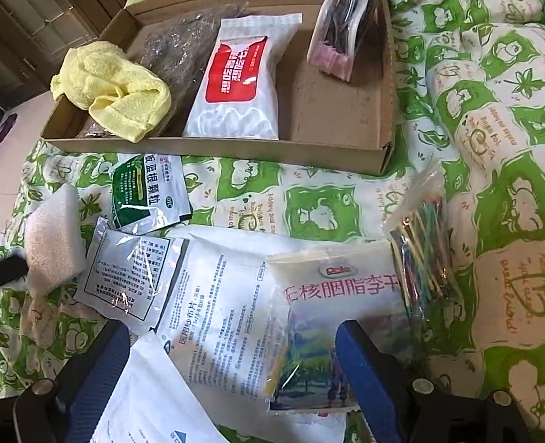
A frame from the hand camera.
The picture puts pixel (258, 197) at a depth of one hundred ninety-four millimetres.
The camera sees pixel (32, 228) at a depth of two hundred two millimetres.
Judging by eye, pixel (195, 266) is one hundred eighty-one millimetres from the camera.
The distance from the camera to pixel (339, 14) is one hundred fifty-seven millimetres.
Looking through the camera, pixel (432, 72) is about one hundred eighty-five millimetres away.
Pixel (11, 128) and pixel (216, 424) differ in depth, and the closer of them is pixel (216, 424).
